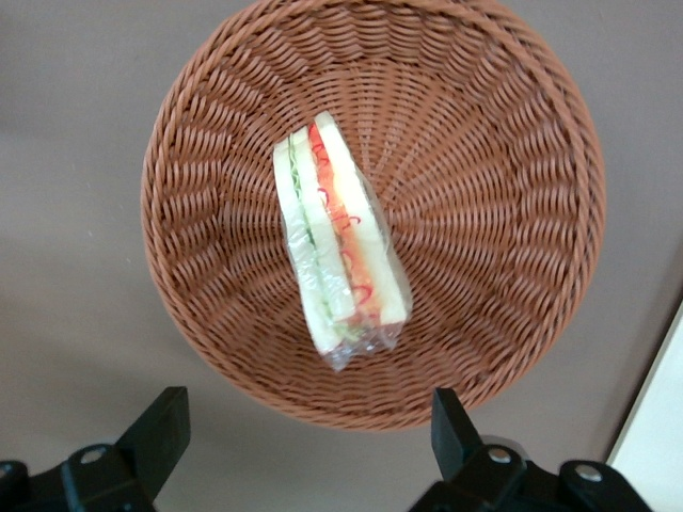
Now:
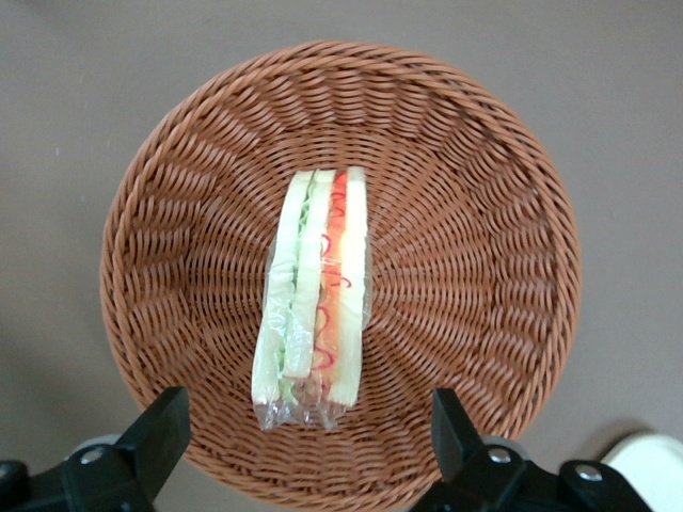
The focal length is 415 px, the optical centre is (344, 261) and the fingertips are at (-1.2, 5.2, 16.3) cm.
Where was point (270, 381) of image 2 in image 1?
[325, 330]
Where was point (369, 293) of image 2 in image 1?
[383, 218]
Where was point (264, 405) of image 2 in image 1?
[330, 353]
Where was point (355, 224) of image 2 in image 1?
[342, 165]
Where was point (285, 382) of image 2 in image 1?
[338, 326]
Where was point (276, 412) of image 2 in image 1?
[342, 353]
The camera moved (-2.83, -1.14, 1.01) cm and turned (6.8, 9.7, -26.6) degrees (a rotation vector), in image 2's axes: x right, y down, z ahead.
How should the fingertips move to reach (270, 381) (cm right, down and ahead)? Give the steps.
Match in image 1: (325, 330)
Lens distortion: small
With the camera's turn undone = (325, 330) rotated by (-6.8, -9.7, 26.6) degrees = (212, 349)
Shift in x = 212 - 270 = -58 px
Pixels from centre = 212 - 344 = -132 px
Depth = (focal length * move right - pixels from centre * move ahead) / shift = (415 * (-2.83) - (-132) * 1.01) / (-58) = (-1174.45 - (-133.32)) / (-58) = -1041.13 / (-58) = 18.0 cm
Right of the camera = (x - centre x) * depth / focal length = (270 - 344) * 18.0 / 415 = -3.2 cm
Down from the camera = (y - centre y) * depth / focal length = (381 - 261) * 18.0 / 415 = 5.2 cm
From the fingertips = (right, down, depth) - fingertips = (-3.2, 5.2, 18.0) - (-1.2, 5.2, 16.3) = (-2.0, 0.0, 1.7) cm
If I closed now, would that point be between the fingertips? no
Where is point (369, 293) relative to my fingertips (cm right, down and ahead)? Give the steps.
Match in image 1: (383, 218)
Lens distortion: small
With the camera's turn undone = (383, 218) rotated by (-6.8, -9.7, 26.6) degrees = (319, 272)
Shift in x = 319 - 369 = -50 px
Pixels from centre = 319 - 344 = -25 px
Depth = (focal length * move right - pixels from centre * move ahead) / shift = (415 * (-2.83) - (-25) * 1.01) / (-50) = (-1174.45 - (-25.25)) / (-50) = -1149.2 / (-50) = 23.0 cm
Right of the camera = (x - centre x) * depth / focal length = (369 - 344) * 23.0 / 415 = 1.4 cm
Down from the camera = (y - centre y) * depth / focal length = (293 - 261) * 23.0 / 415 = 1.8 cm
From the fingertips = (right, down, depth) - fingertips = (1.4, 1.8, 23.0) - (-1.2, 5.2, 16.3) = (2.6, -3.4, 6.7) cm
If I closed now, would that point be between the fingertips? no
